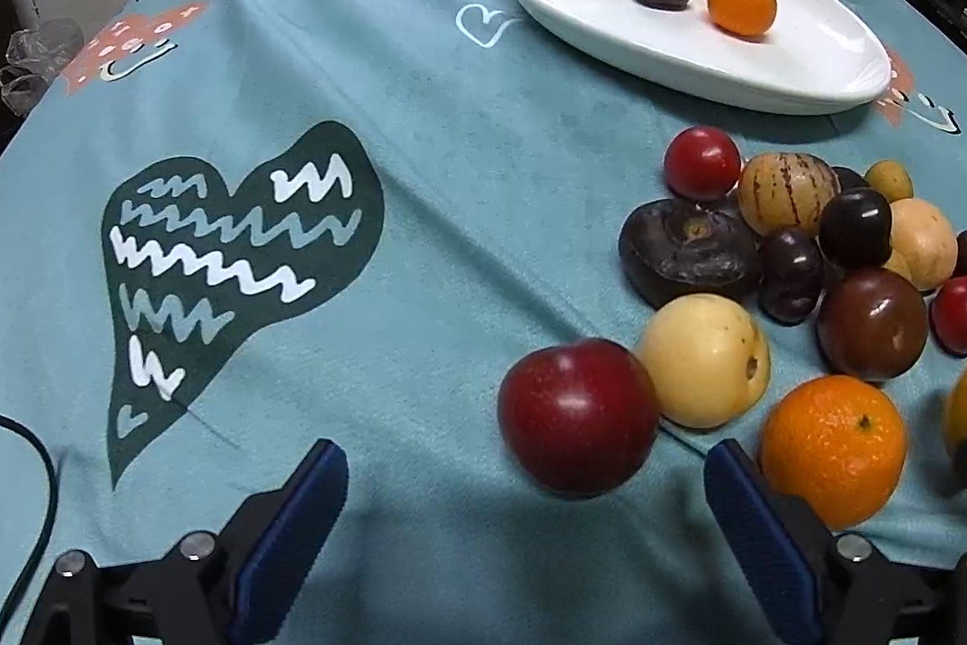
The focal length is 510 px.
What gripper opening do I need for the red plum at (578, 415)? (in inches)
1.5 inches
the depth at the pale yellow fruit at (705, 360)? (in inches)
4.7 inches
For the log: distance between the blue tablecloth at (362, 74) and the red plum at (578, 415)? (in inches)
8.4 inches
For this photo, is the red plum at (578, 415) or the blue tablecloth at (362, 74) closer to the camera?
the red plum
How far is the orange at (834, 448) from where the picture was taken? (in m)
0.108 metres
